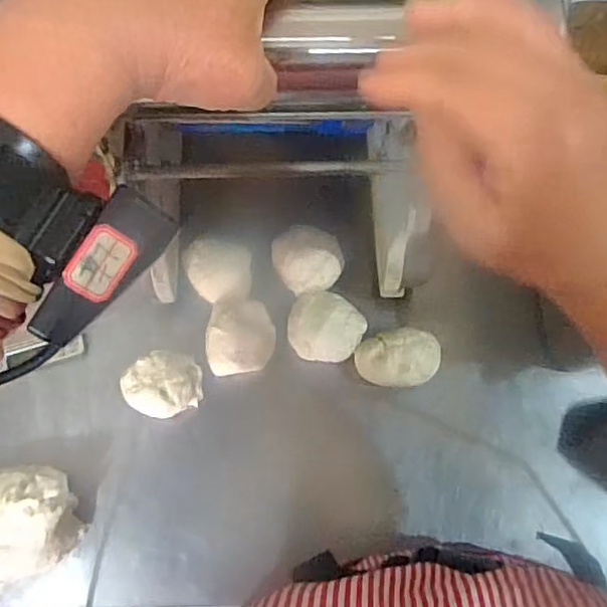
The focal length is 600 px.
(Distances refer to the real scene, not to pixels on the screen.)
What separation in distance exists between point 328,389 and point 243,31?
0.39 m

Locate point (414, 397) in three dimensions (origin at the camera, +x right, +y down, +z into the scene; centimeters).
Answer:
(10.9, 9.2, 59.0)

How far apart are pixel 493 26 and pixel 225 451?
1.467 feet

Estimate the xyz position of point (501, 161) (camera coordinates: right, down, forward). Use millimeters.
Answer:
(73, -52, 220)

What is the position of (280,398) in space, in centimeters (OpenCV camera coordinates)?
(-2.2, 9.2, 58.5)

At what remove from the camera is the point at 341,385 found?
0.59m

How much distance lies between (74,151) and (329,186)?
16.98 inches

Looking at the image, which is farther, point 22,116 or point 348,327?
point 348,327

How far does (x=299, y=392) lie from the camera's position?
58.6 cm

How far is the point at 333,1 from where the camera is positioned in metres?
0.32

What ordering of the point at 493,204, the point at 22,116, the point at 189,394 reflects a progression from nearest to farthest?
the point at 22,116 → the point at 493,204 → the point at 189,394

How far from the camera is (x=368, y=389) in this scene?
59.1cm

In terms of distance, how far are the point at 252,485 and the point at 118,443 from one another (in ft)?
0.43

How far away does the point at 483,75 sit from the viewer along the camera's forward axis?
220 millimetres

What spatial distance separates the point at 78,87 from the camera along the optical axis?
8.47 inches

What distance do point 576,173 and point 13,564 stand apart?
50.9 cm

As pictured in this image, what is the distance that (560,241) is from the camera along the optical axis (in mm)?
233

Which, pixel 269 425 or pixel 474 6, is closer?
pixel 474 6

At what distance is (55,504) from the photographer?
1.627 ft

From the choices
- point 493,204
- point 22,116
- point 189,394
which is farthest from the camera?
point 189,394

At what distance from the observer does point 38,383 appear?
57.0 centimetres

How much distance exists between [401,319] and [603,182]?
0.42m

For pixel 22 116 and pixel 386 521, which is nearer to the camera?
pixel 22 116
